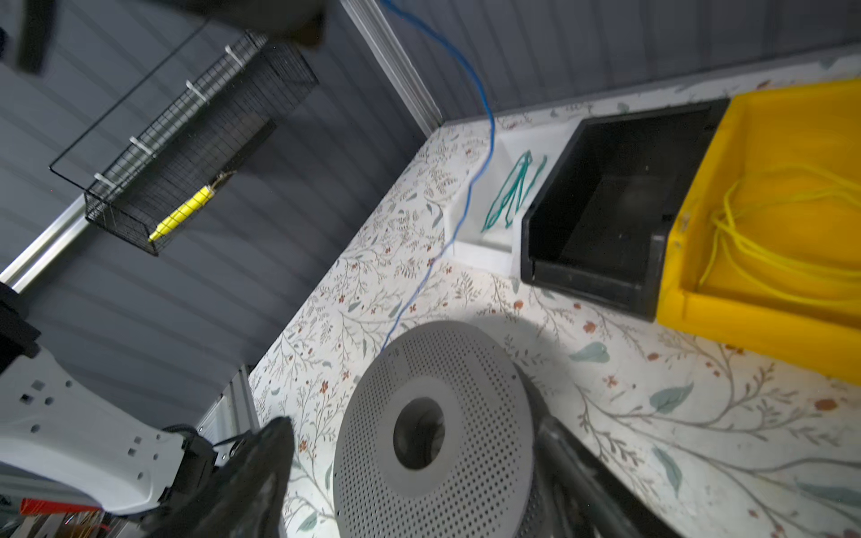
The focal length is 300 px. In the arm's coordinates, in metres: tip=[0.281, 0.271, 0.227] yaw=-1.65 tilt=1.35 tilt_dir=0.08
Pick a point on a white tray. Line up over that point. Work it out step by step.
White tray: pixel (480, 249)
Spot straight below the gripper: (580, 536)
Offset right in the image ~ -0.007 m
Offset up in the image ~ 0.250 m
Image right, in the arm's axes = (cos(yaw), sin(yaw)) = (cos(-1.65), sin(-1.65)) = (-0.079, -0.997)
Image up, in the arm's axes = (-sin(yaw), cos(yaw)) = (0.997, -0.079)
Move = offset right * image right + offset up * image up = -0.007 * (-0.079, -0.997) + 0.250 * (0.997, -0.079) = (0.250, -0.013) m
Goal = tip + move = (0.281, 0.271) + (0.250, -0.013) = (0.531, 0.258) m
Distance to move = sqrt(0.250**2 + (-0.013)**2) = 0.250 m
Already lined up (within 0.02 m)? 0.250 >= 0.02, so no
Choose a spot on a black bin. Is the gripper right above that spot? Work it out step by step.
Black bin: pixel (582, 279)
Spot straight below the gripper: (580, 536)
Offset right in the image ~ 0.077 m
Offset up in the image ~ 0.158 m
Image right, in the arm's axes = (cos(yaw), sin(yaw)) = (cos(-1.65), sin(-1.65)) = (-0.079, -0.997)
Image up, in the arm's axes = (-sin(yaw), cos(yaw)) = (0.997, -0.079)
Move = offset right * image right + offset up * image up = 0.077 * (-0.079, -0.997) + 0.158 * (0.997, -0.079) = (0.151, -0.089) m
Goal = tip + move = (0.281, 0.271) + (0.151, -0.089) = (0.432, 0.182) m
Distance to move = sqrt(0.151**2 + (-0.089)**2) = 0.175 m
Lined up (within 0.02 m)? 0.175 >= 0.02, so no
